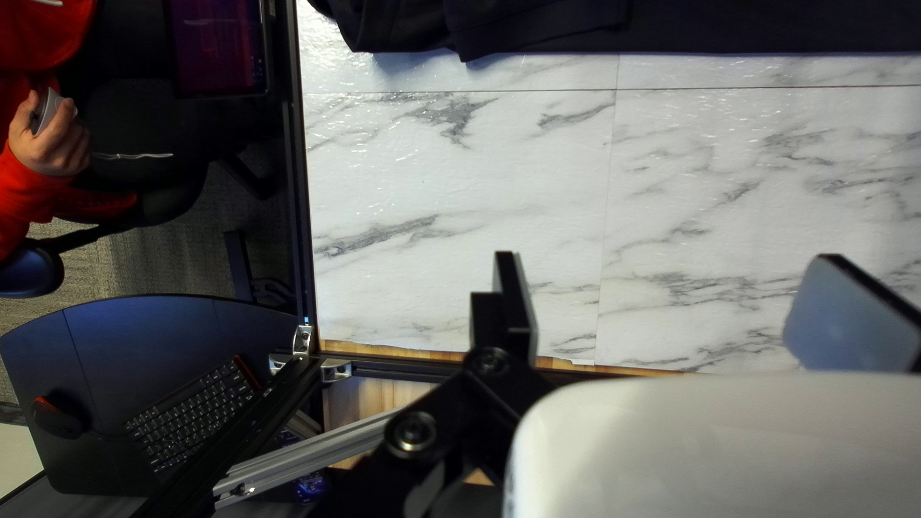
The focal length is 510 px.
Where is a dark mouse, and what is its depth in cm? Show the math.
Location: (53, 417)
Opposite edges: (31, 408), (83, 431)
Size in the image = √((83 - 31)² + (431 - 408)²) = 57 px
Real size ≈ 9.9 cm
Depth = focal length · real size / size in the image = 510 · 9.9 / 57 = 88.6 cm
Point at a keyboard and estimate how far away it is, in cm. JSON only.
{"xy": [174, 425], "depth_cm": 87.9}
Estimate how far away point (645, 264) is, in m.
0.498
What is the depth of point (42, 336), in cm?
90.5
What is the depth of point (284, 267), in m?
1.532
